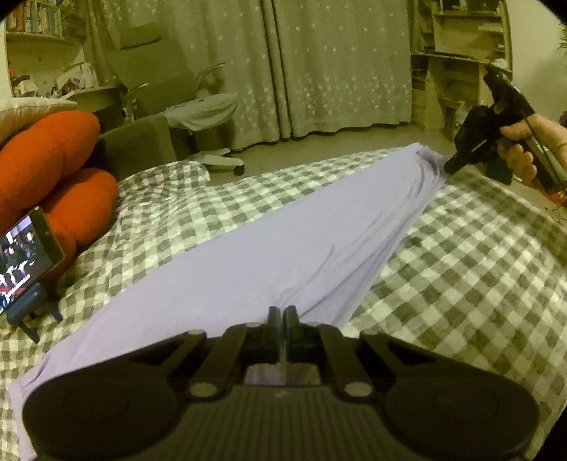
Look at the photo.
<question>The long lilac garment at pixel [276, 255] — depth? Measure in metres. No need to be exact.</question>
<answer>Around 0.26 m</answer>
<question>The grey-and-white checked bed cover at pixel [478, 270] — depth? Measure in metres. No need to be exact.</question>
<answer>Around 0.21 m</answer>
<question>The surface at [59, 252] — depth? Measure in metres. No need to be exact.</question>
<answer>Around 0.24 m</answer>
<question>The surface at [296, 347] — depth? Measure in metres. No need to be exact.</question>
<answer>Around 0.10 m</answer>
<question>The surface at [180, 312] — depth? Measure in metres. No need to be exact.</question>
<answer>Around 0.22 m</answer>
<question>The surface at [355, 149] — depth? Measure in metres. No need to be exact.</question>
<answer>Around 1.61 m</answer>
